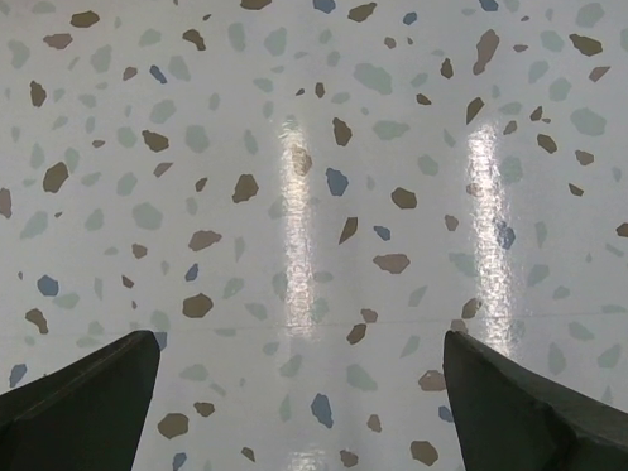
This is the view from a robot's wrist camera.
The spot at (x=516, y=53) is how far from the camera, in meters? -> I'd estimate 0.305m.
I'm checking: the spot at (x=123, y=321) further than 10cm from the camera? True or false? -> true
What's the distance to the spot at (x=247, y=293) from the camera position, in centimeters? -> Roughly 29.5cm.
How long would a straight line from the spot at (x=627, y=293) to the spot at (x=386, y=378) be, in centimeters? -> They're about 14.4cm apart.
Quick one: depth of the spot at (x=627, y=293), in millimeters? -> About 270mm from the camera.
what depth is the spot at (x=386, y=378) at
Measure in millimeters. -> I'd say 276mm.
